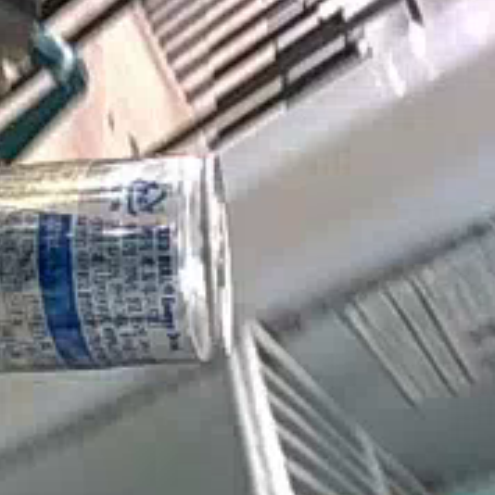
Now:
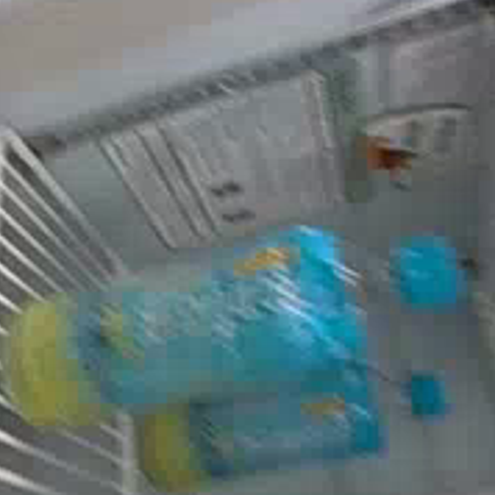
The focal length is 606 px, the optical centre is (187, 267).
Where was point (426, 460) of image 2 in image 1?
out of view
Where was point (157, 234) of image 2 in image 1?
[402, 396]
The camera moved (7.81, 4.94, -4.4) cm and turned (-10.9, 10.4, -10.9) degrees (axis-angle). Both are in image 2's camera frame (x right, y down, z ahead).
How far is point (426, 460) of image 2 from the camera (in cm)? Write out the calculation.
Same point in image 1: out of view, so can't triangulate
Depth ≈ 50.5 cm
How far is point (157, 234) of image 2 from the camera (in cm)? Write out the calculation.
Same point in image 1: (402, 396)
Lens distortion: small
With the camera's turn undone = (402, 396) rotated by (10.9, -10.4, 10.9) degrees = (265, 302)
Disparity in x = 265 - 157 = 108 px
Pixels from centre = 265 - 187 = 78 px
Depth = (focal length × move right - pixels from centre × move ahead) / disparity = (606 × 7.81 - 78 × (-4.4)) / 108 = (4732.86 - (-343.2)) / 108 = 5076.06 / 108 = 47.0 cm
